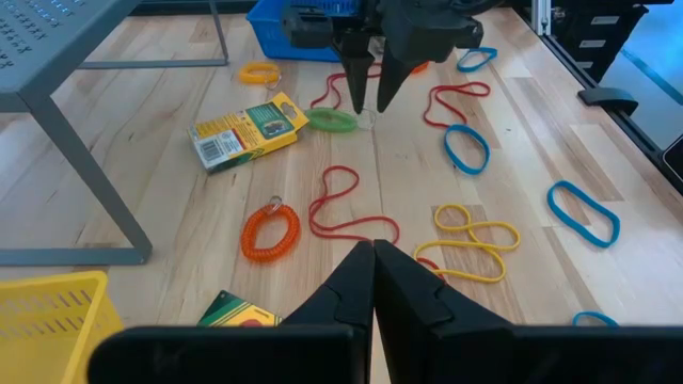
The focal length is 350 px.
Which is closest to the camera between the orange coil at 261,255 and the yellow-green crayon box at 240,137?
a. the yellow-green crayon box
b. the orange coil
b

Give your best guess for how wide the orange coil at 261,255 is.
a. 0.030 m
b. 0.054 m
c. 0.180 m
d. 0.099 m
b

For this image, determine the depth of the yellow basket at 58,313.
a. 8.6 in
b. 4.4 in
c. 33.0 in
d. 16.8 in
a

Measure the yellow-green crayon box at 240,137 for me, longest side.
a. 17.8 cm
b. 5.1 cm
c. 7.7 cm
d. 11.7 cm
d

